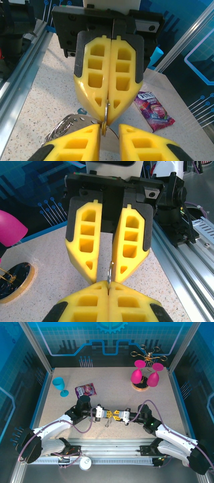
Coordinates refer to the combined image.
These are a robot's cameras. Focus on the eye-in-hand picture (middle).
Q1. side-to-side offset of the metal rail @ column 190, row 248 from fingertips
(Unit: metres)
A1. right 0.208

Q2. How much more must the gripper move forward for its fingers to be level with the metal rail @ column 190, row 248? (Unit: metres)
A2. 0.221

